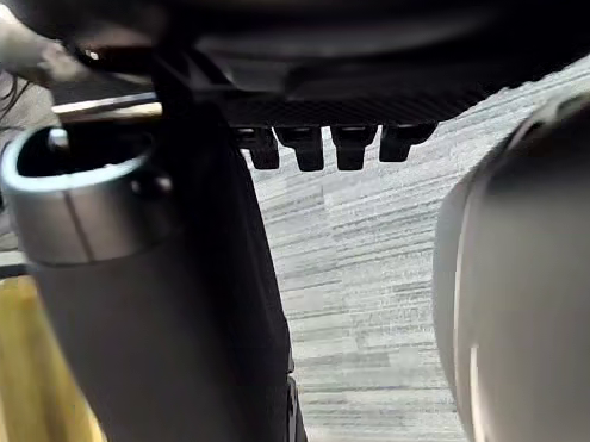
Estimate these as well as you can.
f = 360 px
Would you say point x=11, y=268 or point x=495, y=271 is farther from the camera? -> Point x=11, y=268.
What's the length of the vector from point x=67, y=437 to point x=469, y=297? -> ~100.6 cm.
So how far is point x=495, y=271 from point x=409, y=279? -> ~53.8 cm.
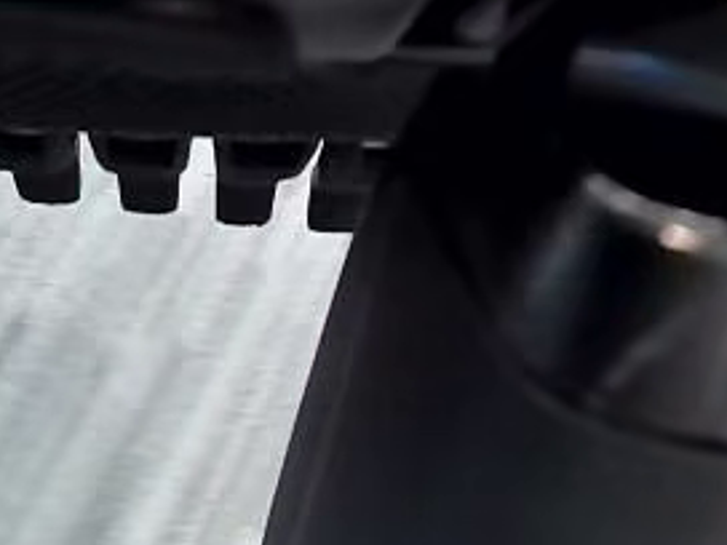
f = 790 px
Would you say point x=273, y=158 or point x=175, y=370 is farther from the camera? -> Point x=175, y=370.
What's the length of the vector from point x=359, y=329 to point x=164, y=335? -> ~57.8 cm.
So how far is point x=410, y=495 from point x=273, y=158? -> ~9.2 cm.
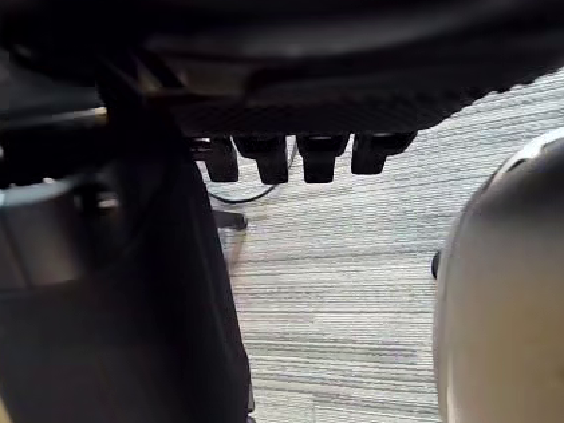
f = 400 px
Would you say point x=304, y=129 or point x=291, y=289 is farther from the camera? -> Point x=291, y=289.
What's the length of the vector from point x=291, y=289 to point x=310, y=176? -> ~53.5 cm.
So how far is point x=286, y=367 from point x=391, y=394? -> ~16.6 cm.
